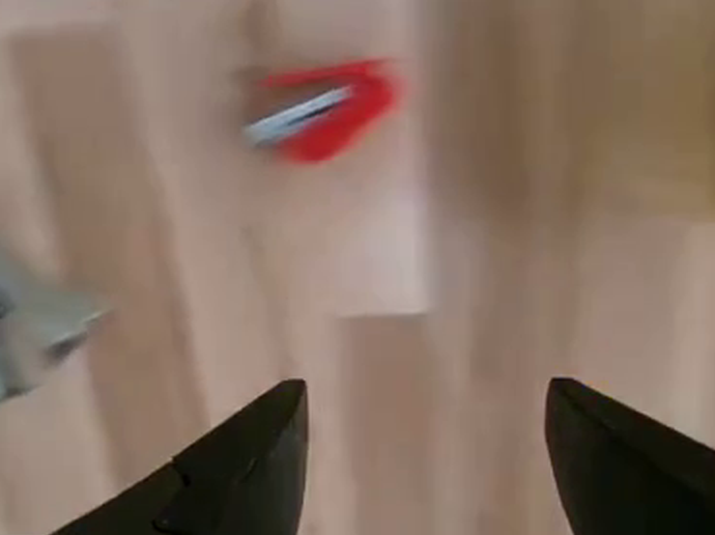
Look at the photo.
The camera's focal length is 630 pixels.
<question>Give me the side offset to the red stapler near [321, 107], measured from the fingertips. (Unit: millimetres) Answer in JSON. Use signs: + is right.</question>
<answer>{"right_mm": -28}</answer>
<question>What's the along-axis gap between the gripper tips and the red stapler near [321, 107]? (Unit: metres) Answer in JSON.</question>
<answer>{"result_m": 0.114}</answer>
